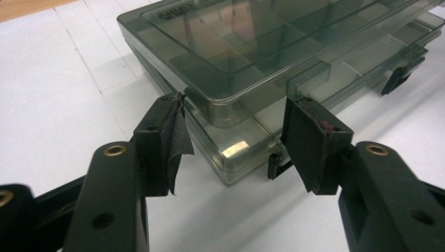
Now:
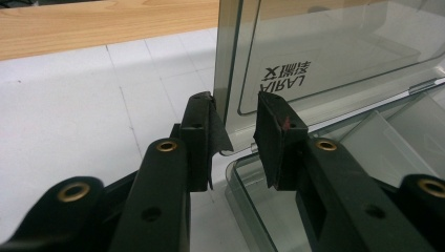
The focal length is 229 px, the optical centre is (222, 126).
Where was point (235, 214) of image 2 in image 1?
[150, 78]
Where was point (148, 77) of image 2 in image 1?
[87, 20]
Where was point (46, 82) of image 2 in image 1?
[9, 35]
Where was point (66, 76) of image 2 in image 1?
[24, 29]
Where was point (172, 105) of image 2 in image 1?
[106, 32]
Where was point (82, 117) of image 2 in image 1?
[39, 49]
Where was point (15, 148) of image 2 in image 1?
out of view
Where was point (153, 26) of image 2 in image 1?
out of view
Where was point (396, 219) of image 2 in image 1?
on the gripper
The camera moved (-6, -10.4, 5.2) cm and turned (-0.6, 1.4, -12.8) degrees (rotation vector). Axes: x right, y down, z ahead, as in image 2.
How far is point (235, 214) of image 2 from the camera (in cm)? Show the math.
Same point in image 1: (150, 78)
Lens distortion: small
Corrected for the turn = (150, 78) rotated by (0.6, -1.4, 12.8) degrees = (157, 60)
Disparity in y = 60 − 214 = -154 px
Pixels from centre = 60 − 126 = -66 px
Depth = (focal length × move down − pixels from centre × move ahead) / disparity = (229 × (-10.4) − (-66) × 5.2) / (-154) = (-2381.6 − (-343.2)) / (-154) = -2038.4 / (-154) = 13.2 cm
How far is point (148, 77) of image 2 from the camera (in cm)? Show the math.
Same point in image 1: (87, 20)
Lens distortion: small
Corrected for the turn = (87, 20) rotated by (0.6, -1.4, 12.8) degrees = (106, -13)
Disparity in y = -13 − 77 = -90 px
Pixels from centre = -13 − 126 = -139 px
Depth = (focal length × move down − pixels from centre × move ahead) / disparity = (229 × (-10.4) − (-139) × 5.2) / (-90) = (-2381.6 − (-722.8)) / (-90) = -1658.8 / (-90) = 18.4 cm
